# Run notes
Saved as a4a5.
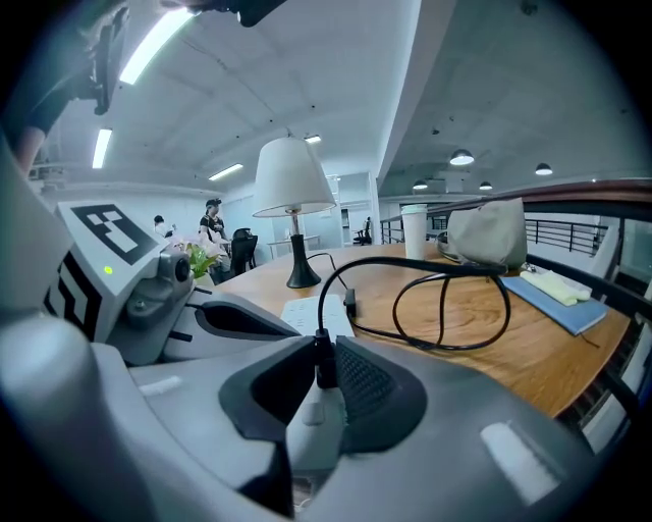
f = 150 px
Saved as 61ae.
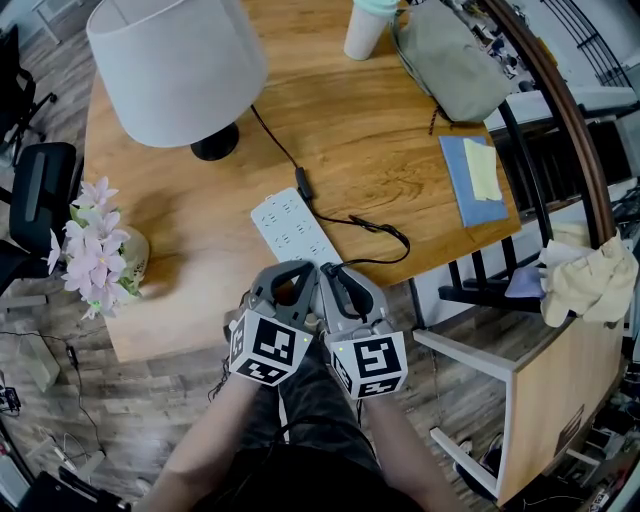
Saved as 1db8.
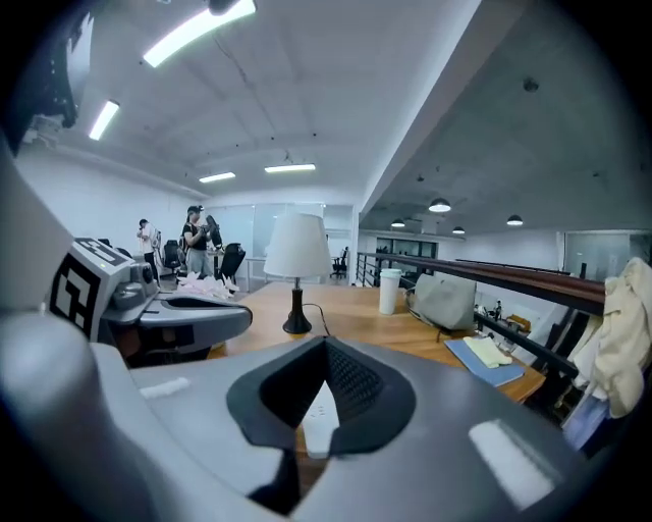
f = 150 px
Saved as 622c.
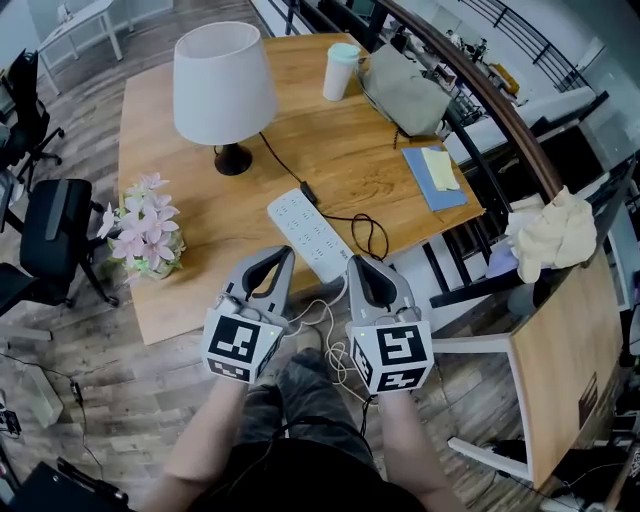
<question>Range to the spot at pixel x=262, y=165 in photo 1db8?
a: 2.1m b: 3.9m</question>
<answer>b</answer>
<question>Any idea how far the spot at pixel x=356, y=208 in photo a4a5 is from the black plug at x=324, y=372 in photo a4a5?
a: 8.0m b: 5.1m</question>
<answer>b</answer>
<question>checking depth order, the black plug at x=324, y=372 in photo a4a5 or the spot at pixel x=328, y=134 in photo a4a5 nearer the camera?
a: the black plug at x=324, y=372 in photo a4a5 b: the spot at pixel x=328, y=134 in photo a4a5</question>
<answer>a</answer>
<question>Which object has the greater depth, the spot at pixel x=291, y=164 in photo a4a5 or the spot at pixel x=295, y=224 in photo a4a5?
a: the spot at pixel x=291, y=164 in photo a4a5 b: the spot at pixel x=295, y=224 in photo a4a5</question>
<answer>b</answer>
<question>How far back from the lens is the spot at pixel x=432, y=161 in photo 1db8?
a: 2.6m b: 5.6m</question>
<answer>a</answer>
